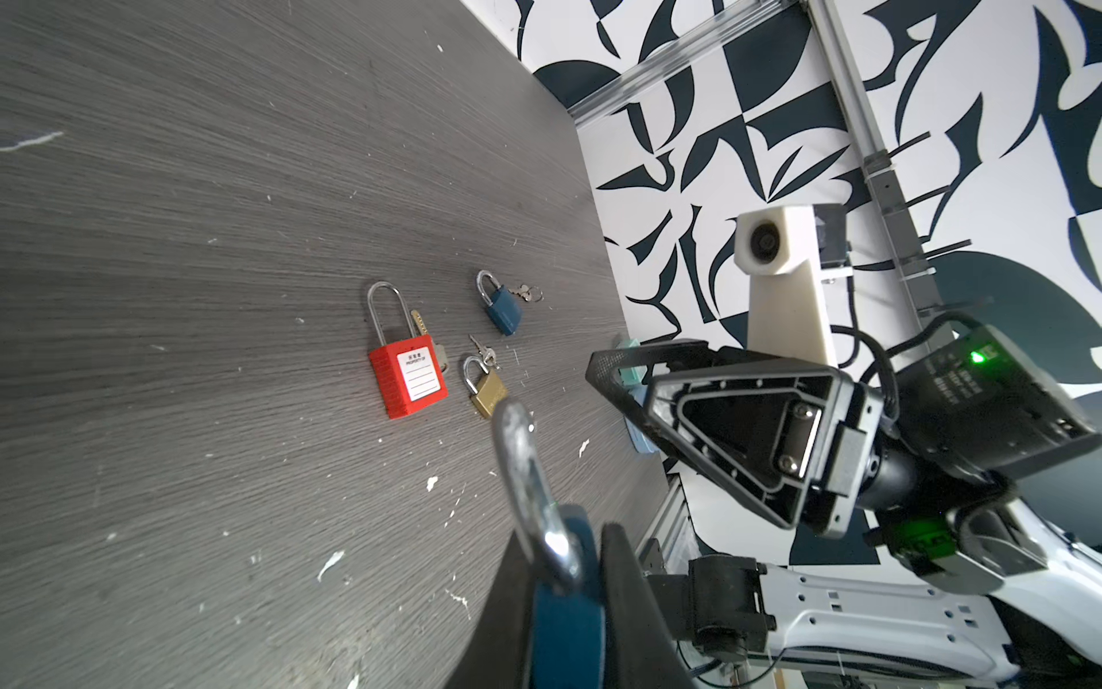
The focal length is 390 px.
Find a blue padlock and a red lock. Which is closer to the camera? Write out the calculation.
Blue padlock: pixel (503, 307), depth ≈ 38.2 cm
Red lock: pixel (407, 369), depth ≈ 25.9 cm
Comparison: 25.9 < 38.2
Closer: red lock
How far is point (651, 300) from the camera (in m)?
0.785
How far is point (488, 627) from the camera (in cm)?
5.5
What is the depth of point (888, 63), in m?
0.603
